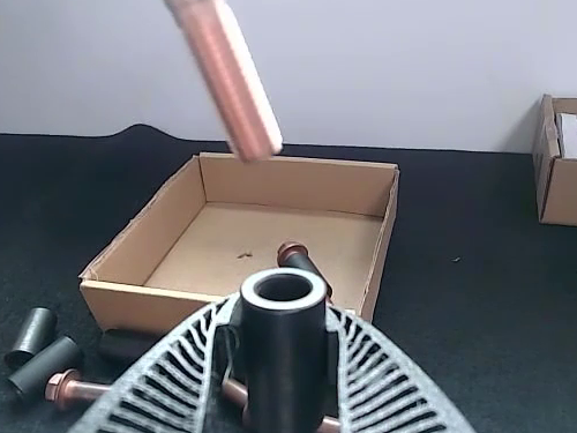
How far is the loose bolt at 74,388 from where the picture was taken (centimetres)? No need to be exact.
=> Roughly 26 centimetres.
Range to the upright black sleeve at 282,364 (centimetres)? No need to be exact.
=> Roughly 12 centimetres.
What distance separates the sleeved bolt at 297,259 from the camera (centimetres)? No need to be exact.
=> Roughly 32 centimetres.
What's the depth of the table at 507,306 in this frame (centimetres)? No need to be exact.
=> Roughly 29 centimetres.
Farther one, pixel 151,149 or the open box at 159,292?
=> Pixel 151,149.
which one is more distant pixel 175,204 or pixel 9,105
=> Pixel 9,105.
